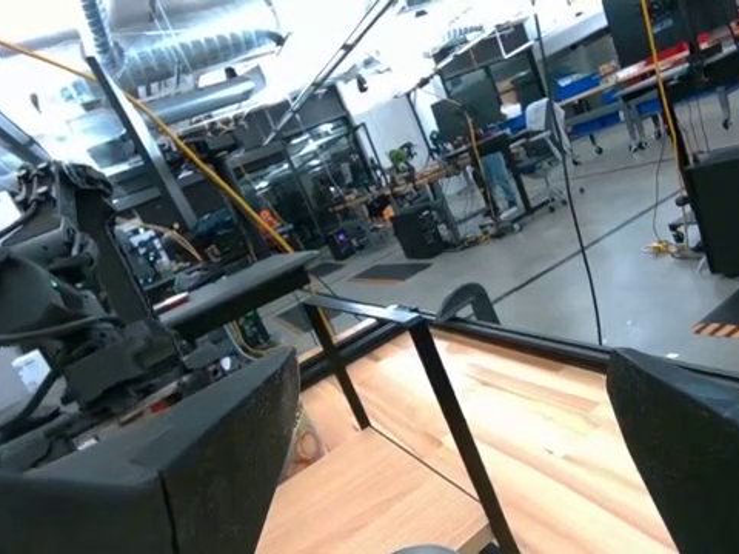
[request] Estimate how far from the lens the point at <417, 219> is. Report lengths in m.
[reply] 5.053 metres
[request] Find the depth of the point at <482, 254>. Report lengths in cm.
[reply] 452.5 centimetres
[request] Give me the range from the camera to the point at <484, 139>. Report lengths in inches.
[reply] 171.9 inches
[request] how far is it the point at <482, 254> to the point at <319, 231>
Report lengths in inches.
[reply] 71.4 inches
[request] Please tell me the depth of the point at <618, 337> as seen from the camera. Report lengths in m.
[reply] 2.293 metres
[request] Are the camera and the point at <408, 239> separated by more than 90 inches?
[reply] yep
